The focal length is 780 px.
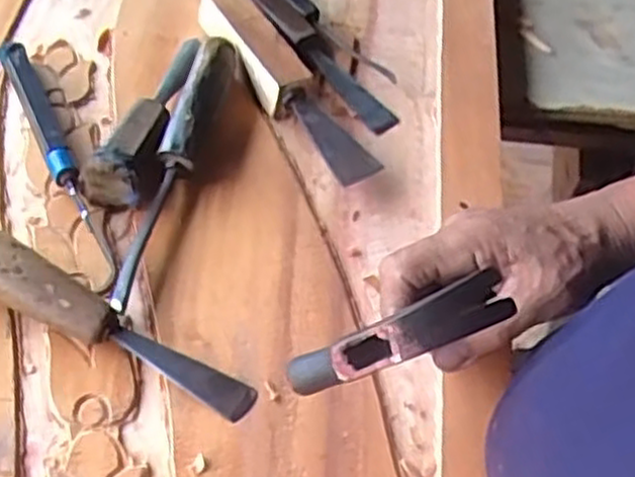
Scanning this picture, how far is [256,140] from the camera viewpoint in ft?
1.930

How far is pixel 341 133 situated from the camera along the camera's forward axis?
0.586 metres

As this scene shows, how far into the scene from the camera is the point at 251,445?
44.4cm

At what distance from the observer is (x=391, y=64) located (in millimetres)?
655

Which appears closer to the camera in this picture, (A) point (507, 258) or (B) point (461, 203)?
(A) point (507, 258)

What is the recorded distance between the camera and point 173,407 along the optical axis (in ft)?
1.485

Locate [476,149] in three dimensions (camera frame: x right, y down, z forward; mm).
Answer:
(116, -66, 604)

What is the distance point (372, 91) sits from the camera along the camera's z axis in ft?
2.078

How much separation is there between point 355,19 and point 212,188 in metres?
0.226

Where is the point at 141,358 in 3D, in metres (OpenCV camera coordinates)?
(-0.107, 0.073, 0.460)

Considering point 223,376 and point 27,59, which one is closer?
point 223,376

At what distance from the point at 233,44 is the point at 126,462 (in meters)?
0.335

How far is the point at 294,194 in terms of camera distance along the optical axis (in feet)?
1.848

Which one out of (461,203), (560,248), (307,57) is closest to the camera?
(560,248)

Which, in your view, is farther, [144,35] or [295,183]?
[144,35]

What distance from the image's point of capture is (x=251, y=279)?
0.512 m

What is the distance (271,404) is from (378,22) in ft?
1.210

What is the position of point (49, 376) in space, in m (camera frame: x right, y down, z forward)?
(-0.165, 0.085, 0.459)

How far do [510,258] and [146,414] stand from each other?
0.736 ft

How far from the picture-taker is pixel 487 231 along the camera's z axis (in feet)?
1.438

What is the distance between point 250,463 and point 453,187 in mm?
255

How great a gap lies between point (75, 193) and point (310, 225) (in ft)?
0.547

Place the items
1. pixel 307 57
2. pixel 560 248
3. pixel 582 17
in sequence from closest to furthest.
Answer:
pixel 560 248, pixel 307 57, pixel 582 17
